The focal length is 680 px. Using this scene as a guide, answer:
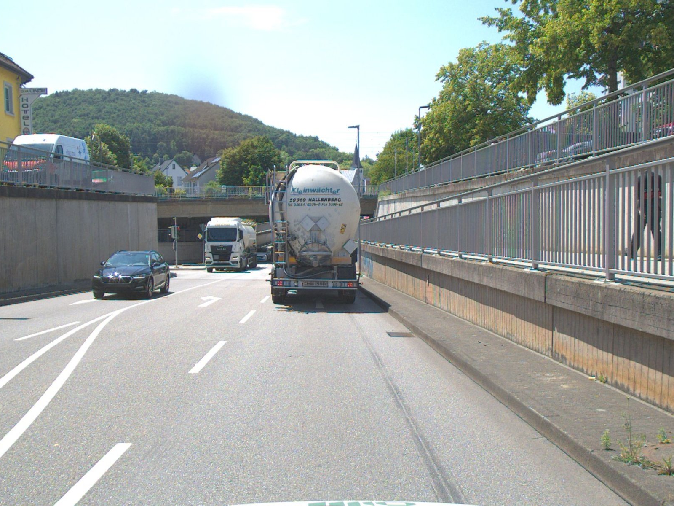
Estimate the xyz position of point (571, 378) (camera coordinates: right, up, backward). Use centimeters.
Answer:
(255, -131, -748)

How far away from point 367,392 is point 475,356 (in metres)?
2.27

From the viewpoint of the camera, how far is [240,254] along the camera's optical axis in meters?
50.0

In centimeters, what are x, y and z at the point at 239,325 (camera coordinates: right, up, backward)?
(-200, -143, -1402)

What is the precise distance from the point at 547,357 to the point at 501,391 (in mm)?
1782

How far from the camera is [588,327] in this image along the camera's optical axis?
25.4 feet

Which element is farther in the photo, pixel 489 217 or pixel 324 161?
pixel 324 161

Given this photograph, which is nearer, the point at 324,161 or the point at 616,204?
the point at 616,204

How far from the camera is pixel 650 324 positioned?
6136 millimetres

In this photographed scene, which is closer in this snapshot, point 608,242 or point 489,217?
point 608,242

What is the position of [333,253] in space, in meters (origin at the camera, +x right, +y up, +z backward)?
(-0.08, 0.00, -18.26)

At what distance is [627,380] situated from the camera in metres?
6.80

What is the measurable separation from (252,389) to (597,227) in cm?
423

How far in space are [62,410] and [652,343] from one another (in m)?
5.57

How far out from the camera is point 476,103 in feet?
116

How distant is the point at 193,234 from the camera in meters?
75.8

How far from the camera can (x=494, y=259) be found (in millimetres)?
12153

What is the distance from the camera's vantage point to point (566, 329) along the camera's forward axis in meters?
8.41

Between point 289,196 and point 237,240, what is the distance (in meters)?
32.2

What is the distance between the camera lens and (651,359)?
20.7 ft

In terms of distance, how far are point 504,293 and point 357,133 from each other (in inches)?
1116

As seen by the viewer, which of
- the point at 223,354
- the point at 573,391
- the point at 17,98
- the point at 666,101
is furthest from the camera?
the point at 17,98

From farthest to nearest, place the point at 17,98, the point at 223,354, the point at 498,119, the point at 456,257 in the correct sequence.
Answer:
1. the point at 17,98
2. the point at 498,119
3. the point at 456,257
4. the point at 223,354
